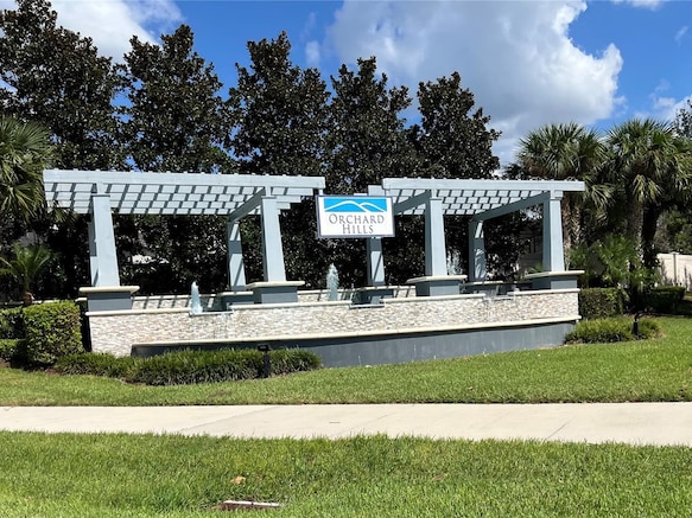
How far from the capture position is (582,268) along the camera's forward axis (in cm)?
2185

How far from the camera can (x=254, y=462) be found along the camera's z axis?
579 cm

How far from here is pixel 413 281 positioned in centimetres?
1721

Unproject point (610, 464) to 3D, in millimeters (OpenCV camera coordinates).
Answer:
(2144, 1663, 5131)

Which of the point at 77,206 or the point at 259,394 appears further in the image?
the point at 77,206

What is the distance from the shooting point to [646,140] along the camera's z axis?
23823 mm

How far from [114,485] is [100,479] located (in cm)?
29

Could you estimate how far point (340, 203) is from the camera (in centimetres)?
1814

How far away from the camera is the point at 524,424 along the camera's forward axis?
22.9ft

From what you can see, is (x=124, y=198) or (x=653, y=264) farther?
(x=653, y=264)

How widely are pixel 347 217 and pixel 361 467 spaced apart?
13024 millimetres

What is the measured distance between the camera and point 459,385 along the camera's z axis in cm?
951

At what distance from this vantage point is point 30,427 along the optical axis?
8496 mm

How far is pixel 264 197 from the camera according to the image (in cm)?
1642

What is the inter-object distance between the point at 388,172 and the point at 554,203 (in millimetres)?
7888

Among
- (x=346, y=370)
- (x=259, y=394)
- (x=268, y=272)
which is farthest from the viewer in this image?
(x=268, y=272)

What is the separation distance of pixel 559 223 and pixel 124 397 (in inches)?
554

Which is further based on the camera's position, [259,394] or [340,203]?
[340,203]

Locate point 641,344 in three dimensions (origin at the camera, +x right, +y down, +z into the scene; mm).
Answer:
(6388, 1847, 13689)

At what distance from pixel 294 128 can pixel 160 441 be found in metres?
19.6

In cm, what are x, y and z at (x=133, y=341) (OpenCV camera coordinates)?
(-490, 191, 1465)

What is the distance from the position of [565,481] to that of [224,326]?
1086cm

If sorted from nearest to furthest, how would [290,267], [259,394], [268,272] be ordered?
1. [259,394]
2. [268,272]
3. [290,267]
